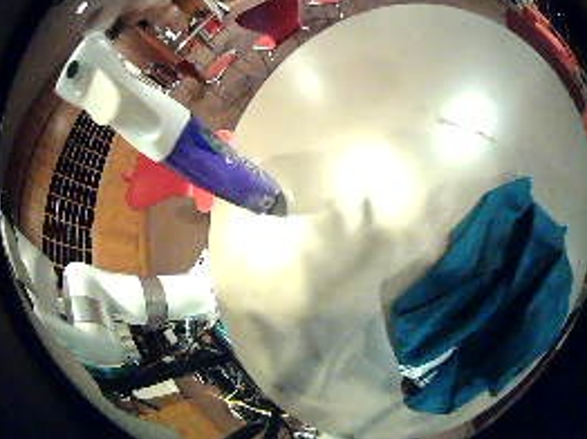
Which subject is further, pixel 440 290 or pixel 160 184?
pixel 160 184

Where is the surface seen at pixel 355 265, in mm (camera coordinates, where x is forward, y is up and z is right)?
(180, -53, 67)

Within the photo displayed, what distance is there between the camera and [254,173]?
15.7cm

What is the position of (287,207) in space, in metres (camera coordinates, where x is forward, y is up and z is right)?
(0.226, 0.016, -0.008)

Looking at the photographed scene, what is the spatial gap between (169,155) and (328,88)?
254 millimetres

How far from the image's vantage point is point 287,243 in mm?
220

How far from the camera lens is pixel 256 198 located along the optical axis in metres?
0.168

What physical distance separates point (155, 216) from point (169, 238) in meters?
0.630

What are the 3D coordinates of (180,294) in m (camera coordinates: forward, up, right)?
(0.302, -0.165, -0.230)

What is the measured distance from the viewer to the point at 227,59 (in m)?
1.096

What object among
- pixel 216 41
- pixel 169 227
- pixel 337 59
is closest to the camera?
pixel 337 59

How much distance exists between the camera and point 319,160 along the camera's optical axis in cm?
21.2

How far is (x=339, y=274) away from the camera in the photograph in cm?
18.7

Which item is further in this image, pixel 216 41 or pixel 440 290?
pixel 216 41

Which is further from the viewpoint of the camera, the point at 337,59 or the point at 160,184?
the point at 160,184

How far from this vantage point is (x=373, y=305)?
16.7 centimetres

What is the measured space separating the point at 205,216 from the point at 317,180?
149.9 cm

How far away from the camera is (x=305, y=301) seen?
20.1 cm

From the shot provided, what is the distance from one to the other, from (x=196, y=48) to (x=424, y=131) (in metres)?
5.283

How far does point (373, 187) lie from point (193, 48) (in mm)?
5317

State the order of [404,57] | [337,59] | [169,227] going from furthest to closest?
[169,227], [337,59], [404,57]

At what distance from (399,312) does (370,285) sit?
4.5 cm

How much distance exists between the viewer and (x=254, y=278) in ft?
0.780
